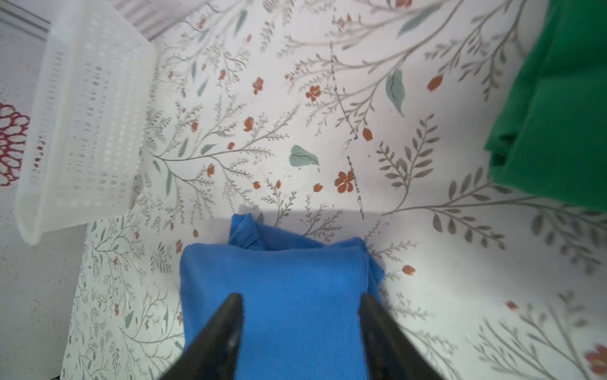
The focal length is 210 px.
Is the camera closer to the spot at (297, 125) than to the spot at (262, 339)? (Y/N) N
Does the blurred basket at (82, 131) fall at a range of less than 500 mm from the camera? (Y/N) Y
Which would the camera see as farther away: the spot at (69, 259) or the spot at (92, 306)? spot at (69, 259)
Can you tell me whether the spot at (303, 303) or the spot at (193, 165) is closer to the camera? spot at (303, 303)
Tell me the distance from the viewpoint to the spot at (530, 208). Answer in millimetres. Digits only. 108
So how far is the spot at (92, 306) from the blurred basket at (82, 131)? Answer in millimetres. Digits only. 337
